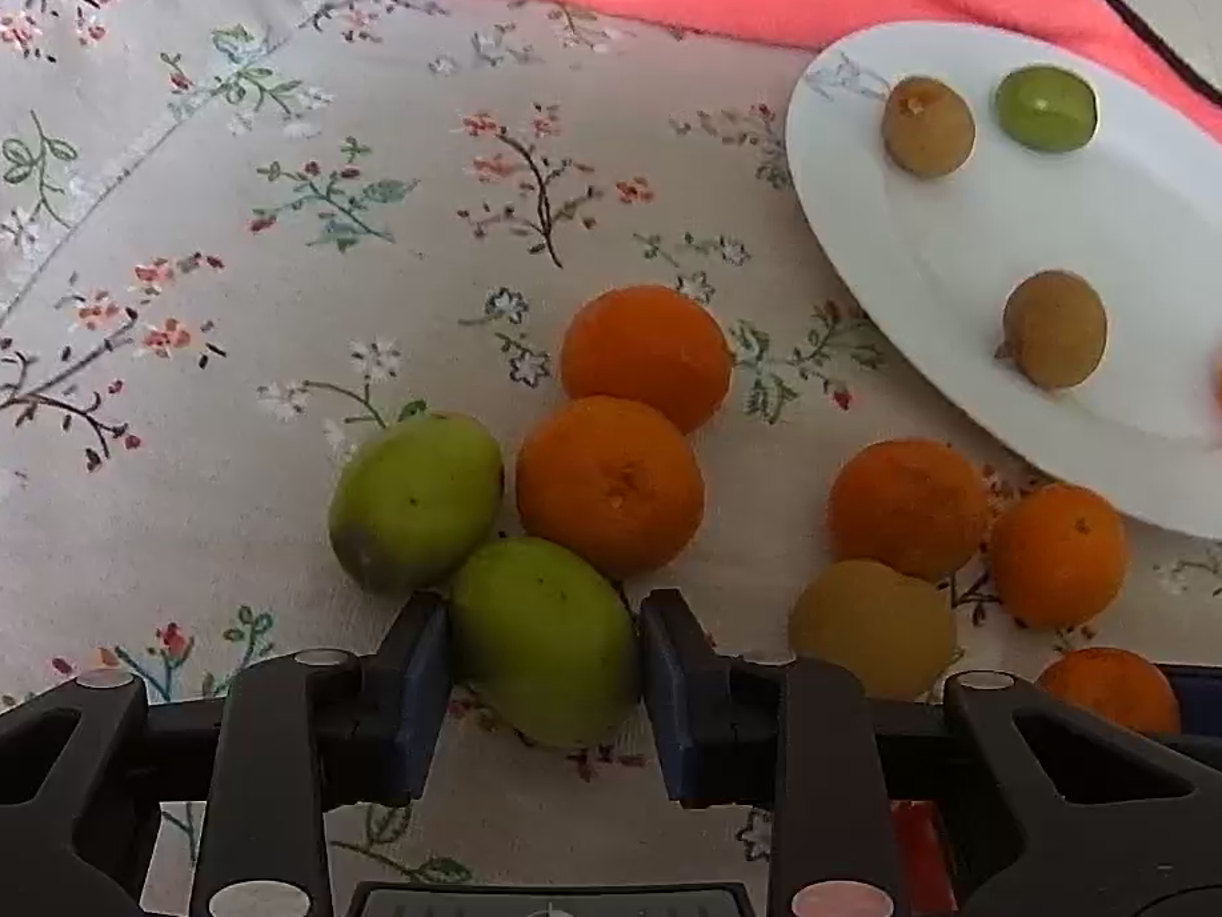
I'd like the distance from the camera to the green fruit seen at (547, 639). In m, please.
0.144

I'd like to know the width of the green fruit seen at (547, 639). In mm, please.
35

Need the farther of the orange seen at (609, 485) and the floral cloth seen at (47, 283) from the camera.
floral cloth

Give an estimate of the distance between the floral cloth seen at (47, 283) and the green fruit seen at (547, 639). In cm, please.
15.1

